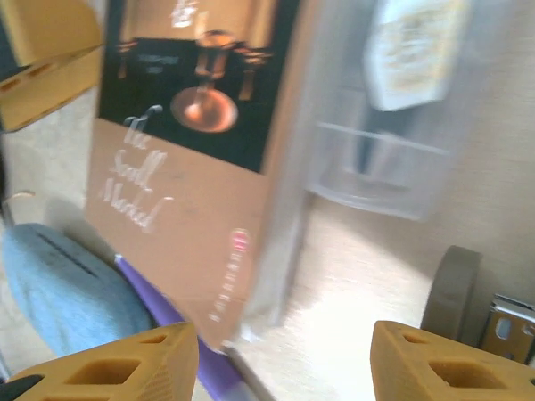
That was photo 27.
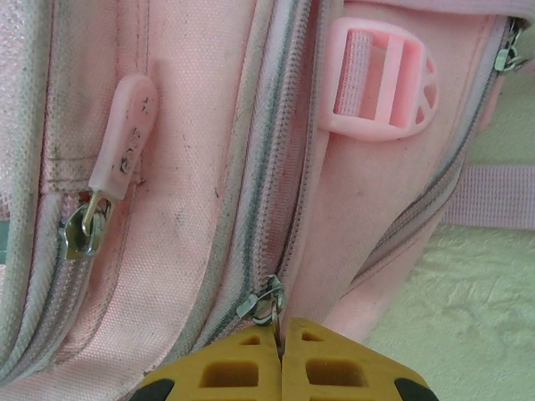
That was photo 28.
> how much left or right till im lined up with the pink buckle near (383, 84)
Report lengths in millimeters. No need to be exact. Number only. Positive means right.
27
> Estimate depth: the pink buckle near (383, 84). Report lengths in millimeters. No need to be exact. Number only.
100
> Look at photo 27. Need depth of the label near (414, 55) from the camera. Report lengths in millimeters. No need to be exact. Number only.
88
